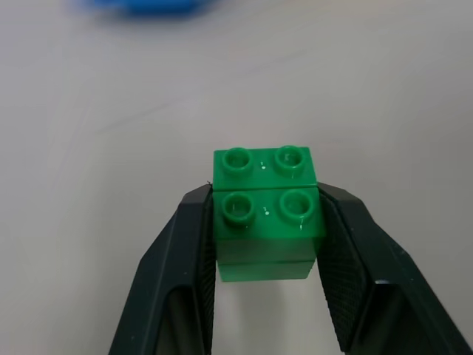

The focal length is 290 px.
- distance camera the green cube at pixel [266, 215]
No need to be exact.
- 0.08 metres.
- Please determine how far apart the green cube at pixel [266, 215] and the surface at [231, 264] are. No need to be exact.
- 0.02 metres.
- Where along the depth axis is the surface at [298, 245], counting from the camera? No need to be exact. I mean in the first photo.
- 0.08 metres.
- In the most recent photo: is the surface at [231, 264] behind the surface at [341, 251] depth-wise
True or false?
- True.
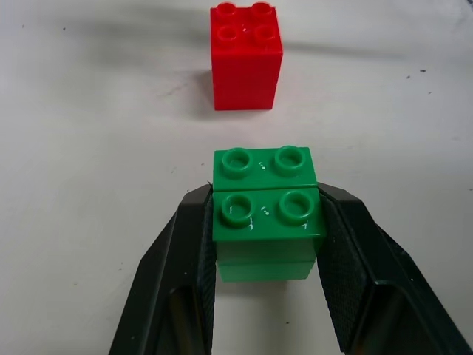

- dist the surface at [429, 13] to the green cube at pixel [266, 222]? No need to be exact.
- 0.20 metres.
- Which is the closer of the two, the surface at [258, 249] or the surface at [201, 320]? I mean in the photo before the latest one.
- The surface at [201, 320].
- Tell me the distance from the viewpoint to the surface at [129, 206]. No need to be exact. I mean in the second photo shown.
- 0.12 metres.
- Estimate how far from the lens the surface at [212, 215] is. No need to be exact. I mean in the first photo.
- 0.08 metres.
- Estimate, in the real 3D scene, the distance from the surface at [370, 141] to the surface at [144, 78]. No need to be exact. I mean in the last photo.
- 0.12 metres.
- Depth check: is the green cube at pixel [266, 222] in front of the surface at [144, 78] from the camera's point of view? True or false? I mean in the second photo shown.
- True.
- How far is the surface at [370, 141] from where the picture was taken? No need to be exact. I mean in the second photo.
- 0.14 metres.
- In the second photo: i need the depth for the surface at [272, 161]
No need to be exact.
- 0.09 metres.
